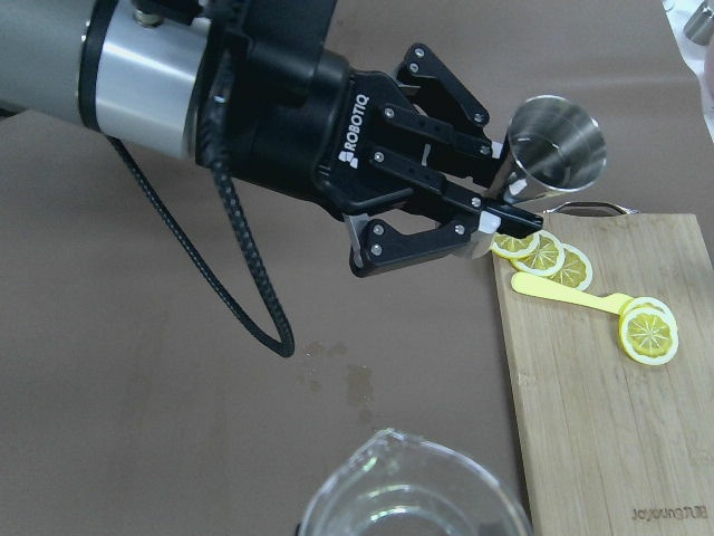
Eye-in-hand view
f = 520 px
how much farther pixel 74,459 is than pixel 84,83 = 0.237m
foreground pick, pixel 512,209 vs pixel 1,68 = pixel 1,68
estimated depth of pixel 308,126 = 0.241m
